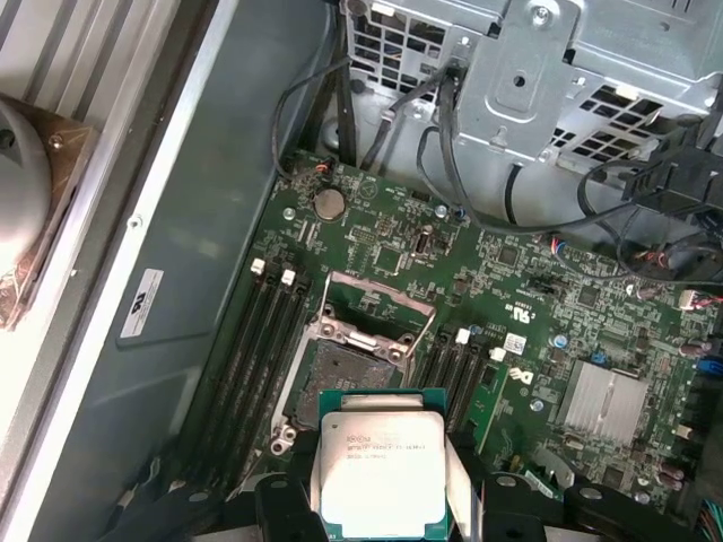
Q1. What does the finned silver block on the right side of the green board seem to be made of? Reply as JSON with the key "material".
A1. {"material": "metal"}

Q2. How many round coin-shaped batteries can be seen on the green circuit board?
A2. Just one

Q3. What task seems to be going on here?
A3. A gripper is holding a processor near an open socket on a computer motherboard, seemingly to install or remove it.

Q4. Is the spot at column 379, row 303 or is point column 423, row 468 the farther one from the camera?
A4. the spot at column 379, row 303

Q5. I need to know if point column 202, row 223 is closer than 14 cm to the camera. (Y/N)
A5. N

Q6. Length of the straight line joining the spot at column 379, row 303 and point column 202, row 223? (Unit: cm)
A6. 12.5 cm

